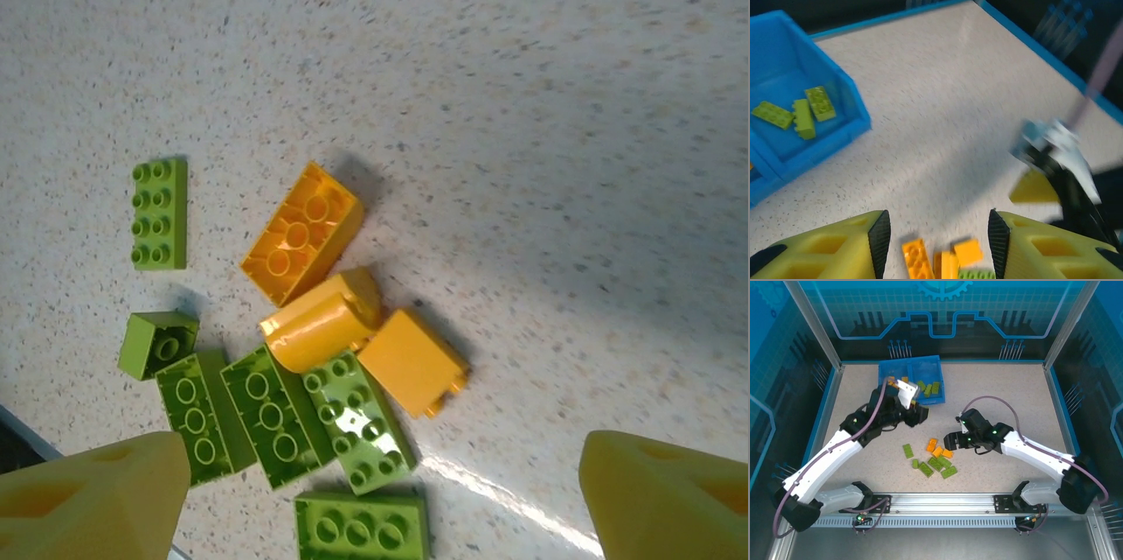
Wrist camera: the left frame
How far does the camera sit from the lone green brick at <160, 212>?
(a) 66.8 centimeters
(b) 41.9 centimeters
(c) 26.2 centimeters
(c) 26.2 centimeters
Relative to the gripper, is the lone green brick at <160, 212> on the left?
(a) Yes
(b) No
(a) Yes
